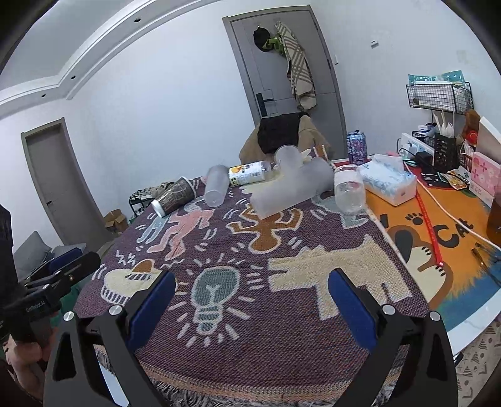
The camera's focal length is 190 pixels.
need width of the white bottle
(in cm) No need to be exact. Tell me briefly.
I'd put it at 6cm.
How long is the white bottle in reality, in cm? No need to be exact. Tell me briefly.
14cm, roughly.
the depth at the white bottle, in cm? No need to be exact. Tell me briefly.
Roughly 59cm.
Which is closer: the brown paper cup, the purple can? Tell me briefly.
That would be the purple can.
